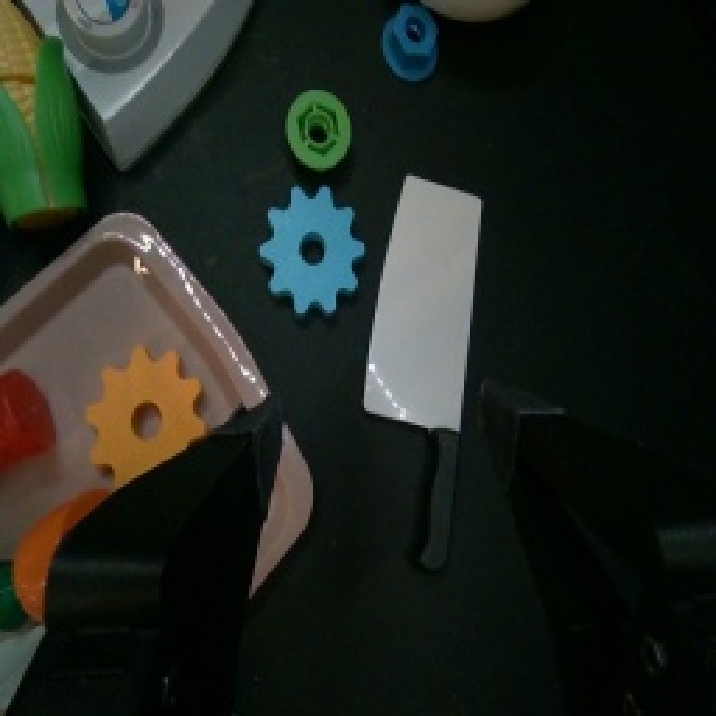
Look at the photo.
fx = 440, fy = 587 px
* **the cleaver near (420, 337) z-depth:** 25.9 cm.
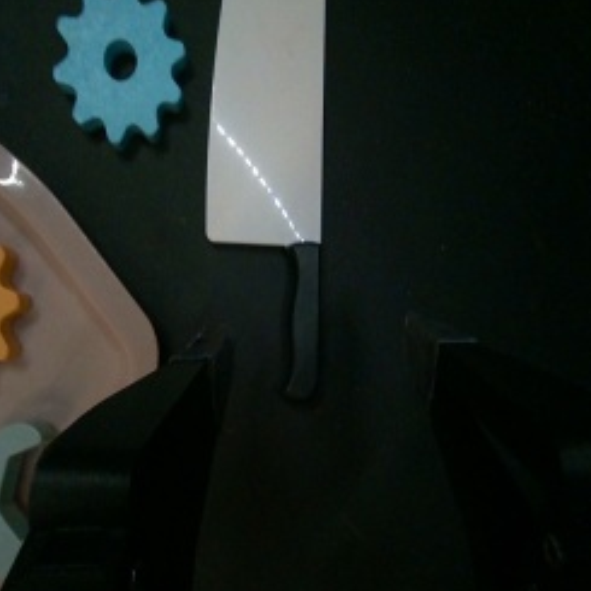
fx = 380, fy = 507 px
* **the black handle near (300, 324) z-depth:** 18.5 cm.
